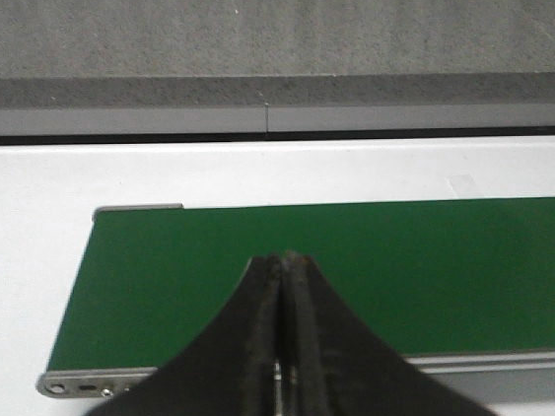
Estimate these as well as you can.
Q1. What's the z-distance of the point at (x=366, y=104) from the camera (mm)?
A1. Roughly 587 mm.

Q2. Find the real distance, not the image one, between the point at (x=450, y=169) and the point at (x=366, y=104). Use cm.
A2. Roughly 12.8 cm.

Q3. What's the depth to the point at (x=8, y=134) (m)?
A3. Roughly 0.611 m.

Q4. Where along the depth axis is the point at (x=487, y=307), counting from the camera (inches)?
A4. Roughly 14.1 in.

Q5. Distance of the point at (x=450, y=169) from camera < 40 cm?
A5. No.

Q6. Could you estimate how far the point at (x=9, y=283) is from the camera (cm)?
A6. Roughly 45.7 cm.

